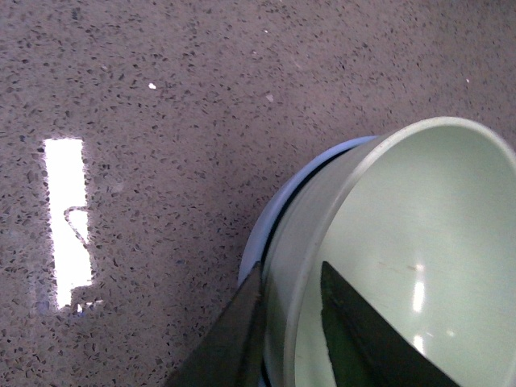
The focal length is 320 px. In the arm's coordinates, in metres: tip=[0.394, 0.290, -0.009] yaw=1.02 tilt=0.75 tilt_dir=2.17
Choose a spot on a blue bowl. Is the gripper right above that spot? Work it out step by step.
Blue bowl: pixel (274, 218)
Spot straight below the gripper: (283, 269)
Offset right in the picture ≈ 0.001 m
Offset up in the picture ≈ 0.017 m
Picture right, in the arm's axes = (cos(yaw), sin(yaw)) = (cos(1.02), sin(1.02)) = (0.523, 0.852)
Picture up, in the arm's axes = (-sin(yaw), cos(yaw)) = (-0.852, 0.523)
Move = offset right × picture right + offset up × picture up = 0.001 × (0.523, 0.852) + 0.017 × (-0.852, 0.523) = (-0.014, 0.010) m
New position = tip + move = (0.394, 0.290) + (-0.014, 0.010) = (0.380, 0.300) m
Length of the move = √((-0.014)² + 0.010²) = 0.017 m
Lined up (within 0.02 m)? 0.017 < 0.02, so yes
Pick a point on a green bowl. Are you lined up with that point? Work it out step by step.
Green bowl: pixel (419, 243)
Spot straight below the gripper: (283, 269)
Offset right in the picture ≈ 0.096 m
Offset up in the picture ≈ 0.010 m
Picture right, in the arm's axes = (cos(yaw), sin(yaw)) = (cos(1.02), sin(1.02)) = (0.523, 0.852)
Picture up, in the arm's axes = (-sin(yaw), cos(yaw)) = (-0.852, 0.523)
Move = offset right × picture right + offset up × picture up = 0.096 × (0.523, 0.852) + 0.010 × (-0.852, 0.523) = (0.042, 0.087) m
New position = tip + move = (0.394, 0.290) + (0.042, 0.087) = (0.436, 0.377) m
Length of the move = √(0.042² + 0.087²) = 0.097 m
Lined up (within 0.02 m)? 0.097 ≥ 0.02, so no
